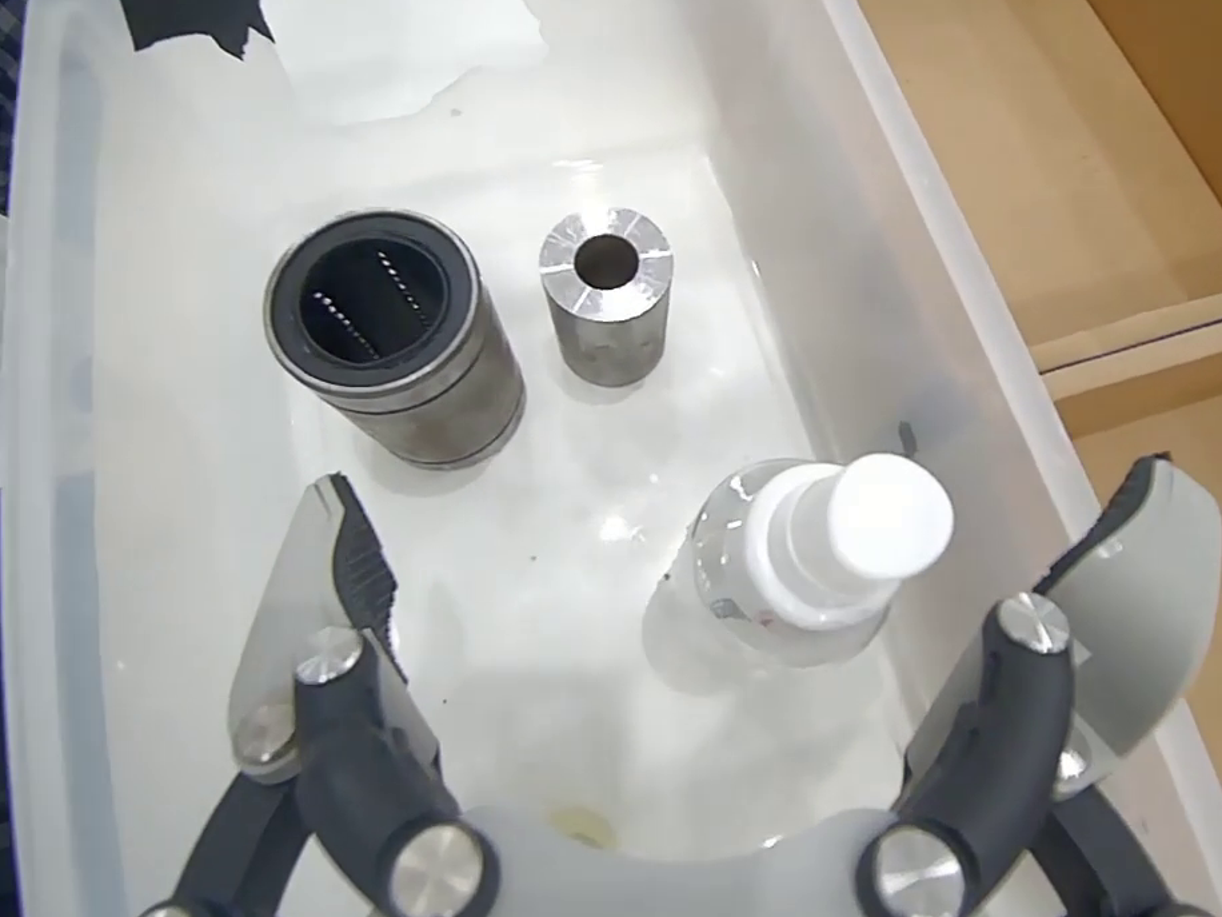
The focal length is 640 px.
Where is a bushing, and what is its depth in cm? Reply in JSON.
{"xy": [607, 296], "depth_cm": 17.7}
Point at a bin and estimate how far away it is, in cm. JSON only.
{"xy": [50, 403], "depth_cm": 11.8}
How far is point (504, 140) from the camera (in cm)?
22.8
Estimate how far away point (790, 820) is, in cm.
18.7
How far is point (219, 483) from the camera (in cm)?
18.2
